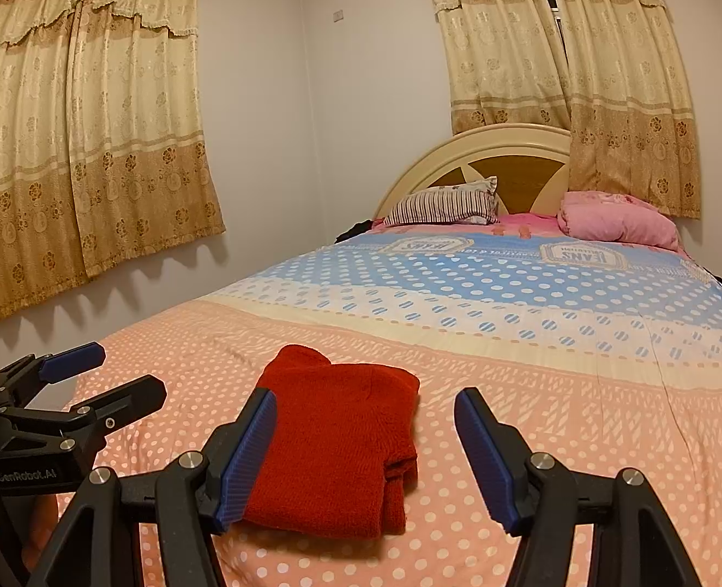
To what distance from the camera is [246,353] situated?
554 millimetres

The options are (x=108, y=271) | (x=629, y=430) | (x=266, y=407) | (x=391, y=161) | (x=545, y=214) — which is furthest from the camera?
(x=391, y=161)

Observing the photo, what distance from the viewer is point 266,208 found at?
6.747ft

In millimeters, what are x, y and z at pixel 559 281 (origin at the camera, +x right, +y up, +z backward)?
(485, 33, -716)

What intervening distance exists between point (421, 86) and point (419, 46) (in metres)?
0.295

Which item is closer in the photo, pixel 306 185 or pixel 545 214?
pixel 545 214

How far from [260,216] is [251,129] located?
0.578 metres

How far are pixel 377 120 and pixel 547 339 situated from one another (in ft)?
6.544

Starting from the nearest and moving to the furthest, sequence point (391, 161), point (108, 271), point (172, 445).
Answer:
point (172, 445)
point (108, 271)
point (391, 161)

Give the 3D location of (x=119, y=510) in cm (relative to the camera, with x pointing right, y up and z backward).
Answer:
(-6.3, -5.5, -5.5)

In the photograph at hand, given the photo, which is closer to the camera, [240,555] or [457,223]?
[240,555]

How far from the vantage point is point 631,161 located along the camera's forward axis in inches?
47.24

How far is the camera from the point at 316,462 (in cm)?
24.7

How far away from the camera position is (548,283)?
71.5cm

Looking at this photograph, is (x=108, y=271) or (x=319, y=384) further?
(x=108, y=271)

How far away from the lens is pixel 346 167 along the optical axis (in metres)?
2.277

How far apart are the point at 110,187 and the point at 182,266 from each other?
0.612 metres

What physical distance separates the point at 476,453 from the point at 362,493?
15.6 centimetres

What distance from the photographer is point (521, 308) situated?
60.4 centimetres

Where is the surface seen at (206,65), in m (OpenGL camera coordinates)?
(-0.919, 1.370, -1.505)

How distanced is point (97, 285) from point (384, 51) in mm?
2198

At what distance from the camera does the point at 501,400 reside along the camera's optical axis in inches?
14.27

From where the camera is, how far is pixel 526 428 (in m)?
0.306
